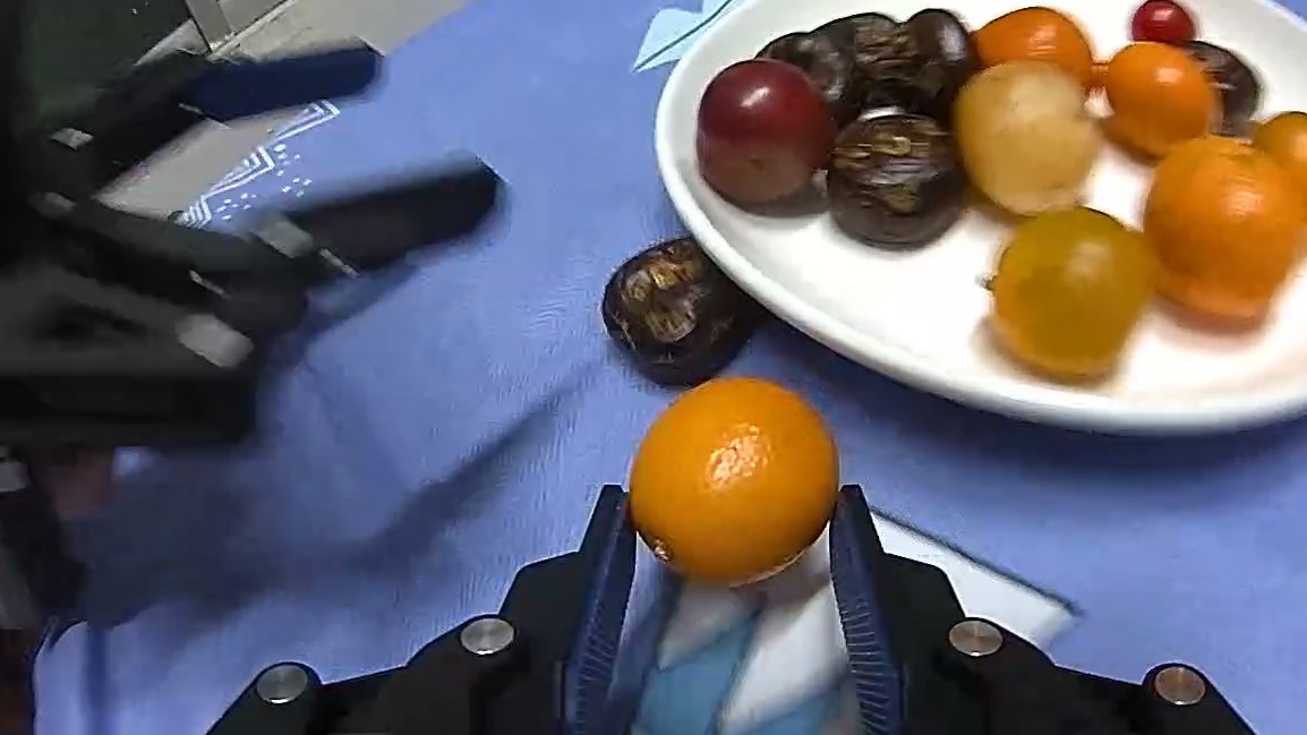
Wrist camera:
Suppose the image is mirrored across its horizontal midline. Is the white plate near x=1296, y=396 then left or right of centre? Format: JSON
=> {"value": "right"}
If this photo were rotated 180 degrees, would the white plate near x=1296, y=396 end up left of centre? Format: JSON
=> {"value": "yes"}
